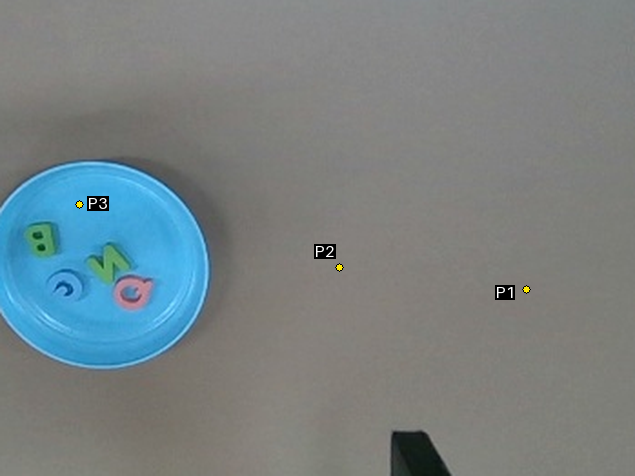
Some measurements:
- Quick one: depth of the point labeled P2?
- 66.0 centimeters
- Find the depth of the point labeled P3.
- 60.8 centimeters
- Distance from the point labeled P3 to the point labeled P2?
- 24.4 centimeters
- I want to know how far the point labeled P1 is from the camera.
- 68.7 centimeters
